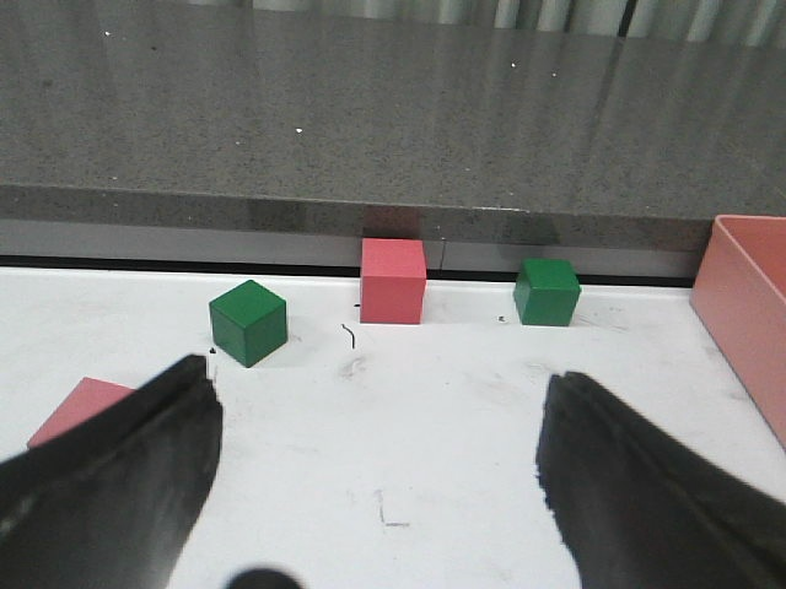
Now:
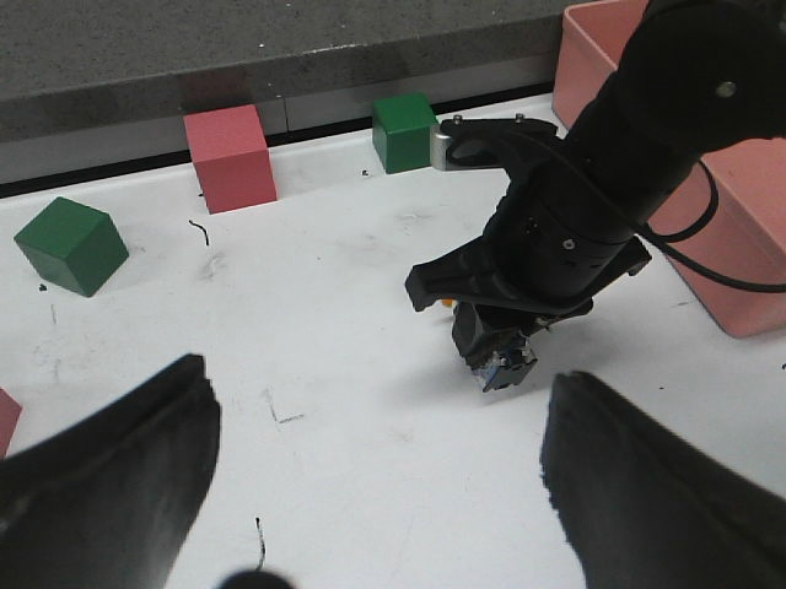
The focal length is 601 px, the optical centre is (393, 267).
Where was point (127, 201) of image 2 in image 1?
[298, 297]
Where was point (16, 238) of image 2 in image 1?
[211, 303]
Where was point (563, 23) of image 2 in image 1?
[712, 228]
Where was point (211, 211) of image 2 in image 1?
[362, 321]
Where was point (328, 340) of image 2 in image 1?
[444, 460]
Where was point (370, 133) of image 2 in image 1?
[512, 286]
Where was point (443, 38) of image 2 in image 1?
[598, 220]
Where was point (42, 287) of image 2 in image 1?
[212, 350]
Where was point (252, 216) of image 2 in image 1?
[395, 333]
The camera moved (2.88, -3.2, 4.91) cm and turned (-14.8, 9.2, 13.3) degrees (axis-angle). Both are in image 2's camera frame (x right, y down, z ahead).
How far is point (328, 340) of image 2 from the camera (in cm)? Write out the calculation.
Same point in image 1: (444, 460)
Lens distortion: small
Corrected for the turn = (444, 460) rotated by (14.8, -9.2, -13.3) degrees = (371, 294)
Parallax in y = 294 - 340 = -46 px
Pixels from centre = 294 - 267 = 27 px
Depth = (focal length * move down - pixels from centre * move ahead) / parallax = (601 * (-3.2) - 27 * 4.91) / (-46) = (-1923.2 - 132.57) / (-46) = -2055.77 / (-46) = 44.7 cm
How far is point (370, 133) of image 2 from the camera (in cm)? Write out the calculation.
Same point in image 1: (512, 286)
Lens distortion: small
Corrected for the turn = (512, 286) rotated by (14.8, -9.2, -13.3) degrees = (399, 113)
Parallax in x = 399 - 370 = 29 px
Pixels from centre = 399 - 393 = 6 px
Depth = (focal length * move right - pixels from centre * move ahead) / parallax = (601 * 2.88 - 6 * 4.91) / 29 = (1730.88 - 29.46) / 29 = 1701.42 / 29 = 58.7 cm
